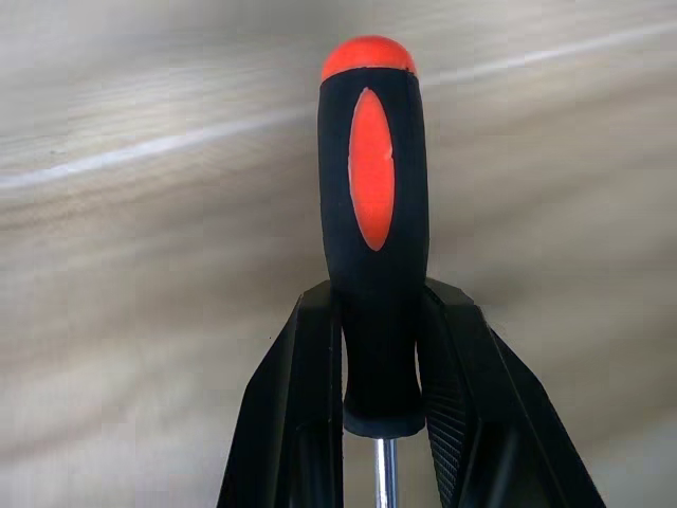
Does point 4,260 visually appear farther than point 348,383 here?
Yes

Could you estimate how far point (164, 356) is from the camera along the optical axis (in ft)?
0.393

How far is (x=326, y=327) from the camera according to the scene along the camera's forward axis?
0.249 ft

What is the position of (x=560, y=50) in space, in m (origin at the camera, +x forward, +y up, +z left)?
(0.155, 0.078, -0.084)

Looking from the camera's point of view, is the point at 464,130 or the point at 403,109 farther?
the point at 464,130

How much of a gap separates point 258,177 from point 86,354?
0.072 metres

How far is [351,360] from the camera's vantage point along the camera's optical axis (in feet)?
0.297

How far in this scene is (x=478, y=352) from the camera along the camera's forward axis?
69mm

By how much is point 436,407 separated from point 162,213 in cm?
9.6

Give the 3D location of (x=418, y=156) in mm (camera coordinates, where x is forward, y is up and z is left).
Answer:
(86, 21, -17)

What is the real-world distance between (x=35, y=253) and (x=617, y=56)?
214mm

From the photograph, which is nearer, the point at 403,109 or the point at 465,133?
the point at 403,109

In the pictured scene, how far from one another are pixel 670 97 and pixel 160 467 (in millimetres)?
219

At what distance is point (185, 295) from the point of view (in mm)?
123

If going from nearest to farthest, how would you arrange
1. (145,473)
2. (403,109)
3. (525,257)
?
(403,109) → (145,473) → (525,257)

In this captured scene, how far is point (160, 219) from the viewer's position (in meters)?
0.126

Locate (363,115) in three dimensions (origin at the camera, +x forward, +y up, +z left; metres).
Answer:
(0.083, 0.028, -0.005)

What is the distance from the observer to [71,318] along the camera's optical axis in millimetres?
119

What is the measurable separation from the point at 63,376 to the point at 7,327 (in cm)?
2.1

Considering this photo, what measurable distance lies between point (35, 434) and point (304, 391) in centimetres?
9.6

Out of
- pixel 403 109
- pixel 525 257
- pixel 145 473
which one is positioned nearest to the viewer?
pixel 403 109

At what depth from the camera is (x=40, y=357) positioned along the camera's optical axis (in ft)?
0.381

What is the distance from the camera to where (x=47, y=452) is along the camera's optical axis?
112 mm
